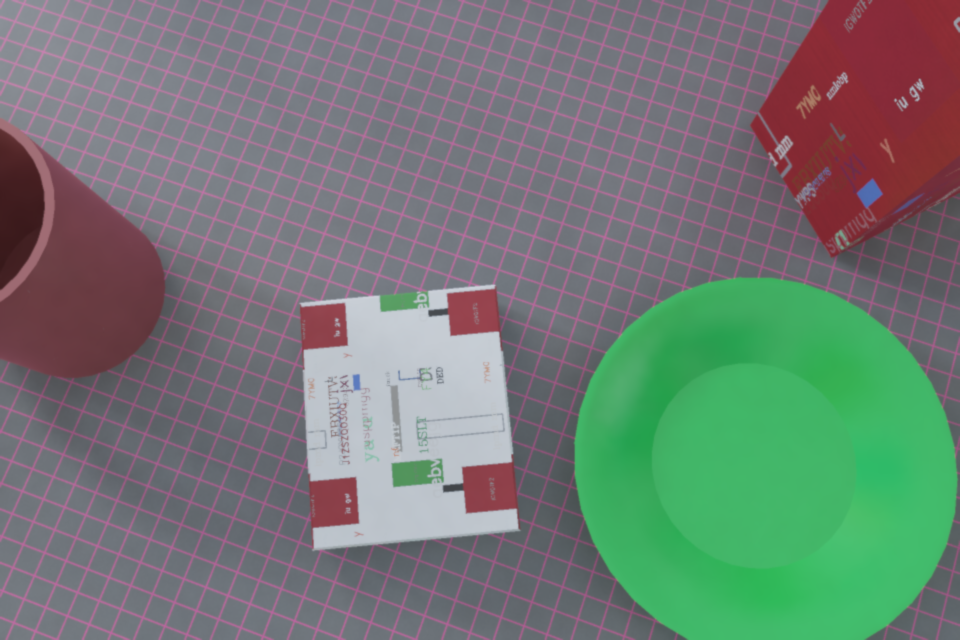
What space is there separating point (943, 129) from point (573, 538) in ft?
0.638

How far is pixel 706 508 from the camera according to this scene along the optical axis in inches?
14.25

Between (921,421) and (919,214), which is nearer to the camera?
(921,421)

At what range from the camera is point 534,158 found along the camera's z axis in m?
0.399

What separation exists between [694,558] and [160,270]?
0.243 m

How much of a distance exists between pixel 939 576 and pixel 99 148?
384 mm

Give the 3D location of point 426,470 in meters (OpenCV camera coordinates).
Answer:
(-0.020, 0.055, 0.342)

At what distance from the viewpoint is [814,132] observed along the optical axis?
35.2 centimetres

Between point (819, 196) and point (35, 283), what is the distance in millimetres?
288

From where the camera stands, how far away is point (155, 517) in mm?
369

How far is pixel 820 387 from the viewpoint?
0.371 m

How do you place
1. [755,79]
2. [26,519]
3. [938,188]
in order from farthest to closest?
[755,79] → [26,519] → [938,188]

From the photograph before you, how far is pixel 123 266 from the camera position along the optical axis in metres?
0.346

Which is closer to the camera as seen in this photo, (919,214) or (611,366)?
(611,366)

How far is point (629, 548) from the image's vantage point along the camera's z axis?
1.143ft

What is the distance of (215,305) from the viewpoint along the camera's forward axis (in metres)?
0.387

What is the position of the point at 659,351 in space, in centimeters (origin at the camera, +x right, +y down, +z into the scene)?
(7.0, 1.2, 36.6)

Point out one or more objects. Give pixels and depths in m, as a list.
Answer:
- box (407,418): 0.346 m
